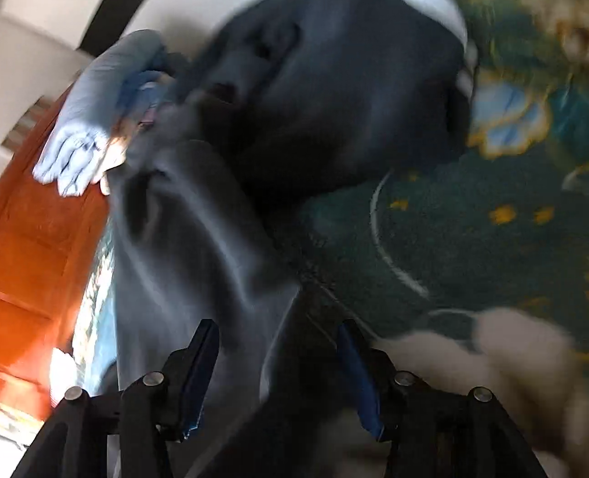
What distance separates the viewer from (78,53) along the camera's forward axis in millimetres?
1147

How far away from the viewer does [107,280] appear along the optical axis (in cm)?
65.5

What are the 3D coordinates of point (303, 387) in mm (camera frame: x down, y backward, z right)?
(73, -124, 5)

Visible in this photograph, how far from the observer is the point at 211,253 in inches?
5.85

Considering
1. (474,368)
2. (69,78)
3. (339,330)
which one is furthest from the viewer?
(69,78)

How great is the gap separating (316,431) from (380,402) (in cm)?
6.0

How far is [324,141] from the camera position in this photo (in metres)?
0.17

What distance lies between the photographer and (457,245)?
4.27 inches

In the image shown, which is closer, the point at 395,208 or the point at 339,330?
the point at 339,330

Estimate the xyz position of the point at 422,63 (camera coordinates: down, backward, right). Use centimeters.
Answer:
(-9.9, -12.2, 7.3)

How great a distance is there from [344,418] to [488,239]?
0.10 meters

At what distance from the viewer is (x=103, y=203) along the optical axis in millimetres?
1020

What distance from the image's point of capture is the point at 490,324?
84 millimetres

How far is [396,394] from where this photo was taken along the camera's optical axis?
0.07m

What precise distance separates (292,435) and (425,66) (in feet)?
0.66

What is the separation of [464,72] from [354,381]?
0.17 meters

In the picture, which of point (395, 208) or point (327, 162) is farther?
point (327, 162)

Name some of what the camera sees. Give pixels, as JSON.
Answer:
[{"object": "orange wooden headboard", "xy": [18, 269]}]
